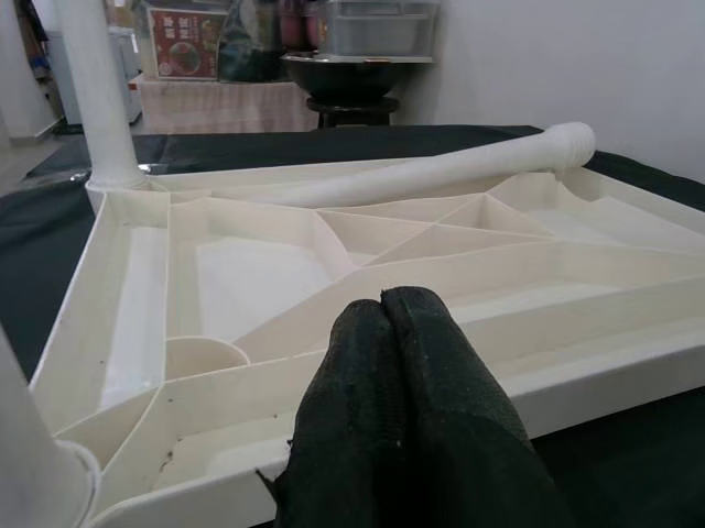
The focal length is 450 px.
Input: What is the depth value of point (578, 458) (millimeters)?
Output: Its depth is about 200 mm.
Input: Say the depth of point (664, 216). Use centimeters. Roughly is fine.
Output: Roughly 41 cm.
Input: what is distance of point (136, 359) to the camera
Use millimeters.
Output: Approximately 220 mm.
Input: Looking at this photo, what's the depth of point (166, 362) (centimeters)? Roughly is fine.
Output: Point (166, 362) sits about 18 cm away.
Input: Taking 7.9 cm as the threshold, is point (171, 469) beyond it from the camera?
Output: yes
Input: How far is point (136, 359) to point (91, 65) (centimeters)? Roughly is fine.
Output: Close to 27 cm.
